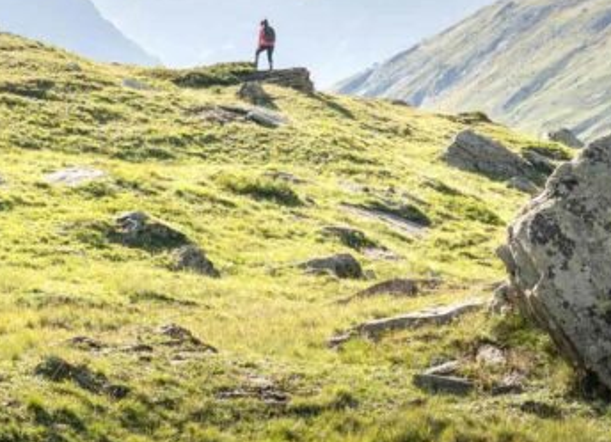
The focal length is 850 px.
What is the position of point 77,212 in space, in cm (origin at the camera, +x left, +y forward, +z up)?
(1034, 3780, 38)

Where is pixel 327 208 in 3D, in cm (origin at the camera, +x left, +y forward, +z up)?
(-119, 4751, 72)

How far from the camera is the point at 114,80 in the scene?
7153 centimetres

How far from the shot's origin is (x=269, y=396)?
758 inches

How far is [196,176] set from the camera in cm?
4850

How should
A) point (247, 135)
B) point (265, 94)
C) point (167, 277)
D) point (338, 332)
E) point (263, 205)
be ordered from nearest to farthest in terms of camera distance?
point (338, 332) → point (167, 277) → point (263, 205) → point (247, 135) → point (265, 94)

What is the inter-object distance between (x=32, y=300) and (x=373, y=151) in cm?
4211

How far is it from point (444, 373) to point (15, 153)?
33555 millimetres

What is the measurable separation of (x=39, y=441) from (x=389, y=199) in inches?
1490

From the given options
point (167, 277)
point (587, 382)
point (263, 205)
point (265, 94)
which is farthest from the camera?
point (265, 94)

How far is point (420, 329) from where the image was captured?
945 inches

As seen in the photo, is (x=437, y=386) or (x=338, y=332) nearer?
(x=437, y=386)

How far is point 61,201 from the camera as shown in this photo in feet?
129

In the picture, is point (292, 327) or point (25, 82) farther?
point (25, 82)

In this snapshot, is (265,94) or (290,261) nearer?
(290,261)

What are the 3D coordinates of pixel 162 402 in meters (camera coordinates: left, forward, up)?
(3.02, 18.03, -3.80)

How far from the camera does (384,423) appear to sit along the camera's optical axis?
60.1 ft

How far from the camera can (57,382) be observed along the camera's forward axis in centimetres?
1748

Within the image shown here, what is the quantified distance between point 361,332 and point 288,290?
8.21 metres

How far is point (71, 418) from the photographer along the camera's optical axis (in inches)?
640

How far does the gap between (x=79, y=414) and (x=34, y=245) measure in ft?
58.8

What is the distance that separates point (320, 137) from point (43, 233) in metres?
32.9

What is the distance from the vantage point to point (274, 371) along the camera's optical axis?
20.6 metres
